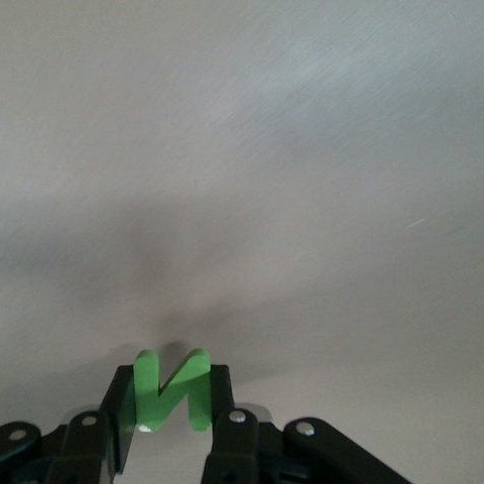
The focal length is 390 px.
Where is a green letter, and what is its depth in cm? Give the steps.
Pixel: (156, 402)
Edge pixels: (135, 390), (210, 390)
Apparent size = 210 - 135 = 75 px
Actual size ~ 2.9 cm
Depth = focal length * actual size / apparent size = 390 * 2.9 / 75 = 15.1 cm
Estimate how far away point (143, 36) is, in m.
0.149
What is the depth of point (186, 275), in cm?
16.8
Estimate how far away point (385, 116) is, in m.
0.158
